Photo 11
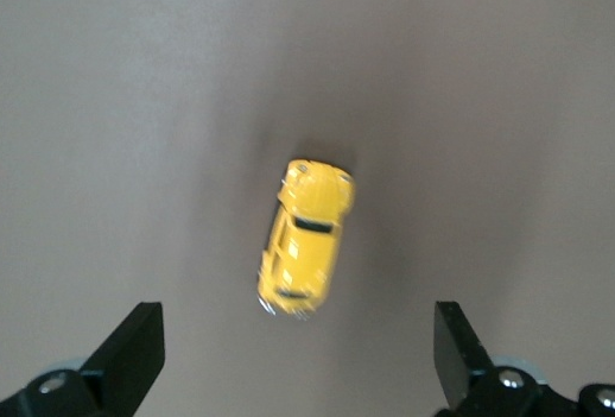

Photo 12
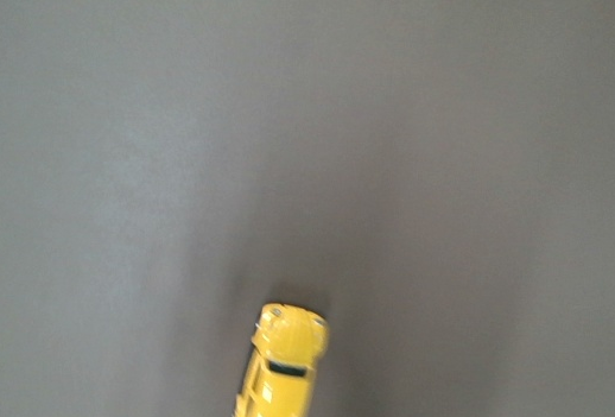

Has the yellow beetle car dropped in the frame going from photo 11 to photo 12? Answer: yes
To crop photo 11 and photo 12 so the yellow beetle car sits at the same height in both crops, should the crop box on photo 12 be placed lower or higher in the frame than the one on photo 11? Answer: lower
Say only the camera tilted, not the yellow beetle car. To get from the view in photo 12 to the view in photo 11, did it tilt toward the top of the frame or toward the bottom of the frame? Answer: toward the bottom of the frame
